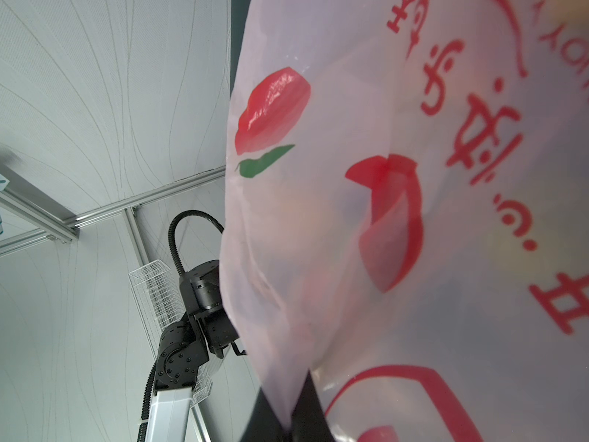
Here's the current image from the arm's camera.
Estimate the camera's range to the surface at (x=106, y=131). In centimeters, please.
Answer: 57.4
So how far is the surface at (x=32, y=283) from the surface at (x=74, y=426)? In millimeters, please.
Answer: 403
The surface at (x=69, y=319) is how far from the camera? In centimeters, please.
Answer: 70.3
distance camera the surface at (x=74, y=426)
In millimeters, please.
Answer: 640
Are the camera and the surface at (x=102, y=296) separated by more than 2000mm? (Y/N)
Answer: N
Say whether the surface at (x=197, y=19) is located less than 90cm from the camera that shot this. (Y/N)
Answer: Y
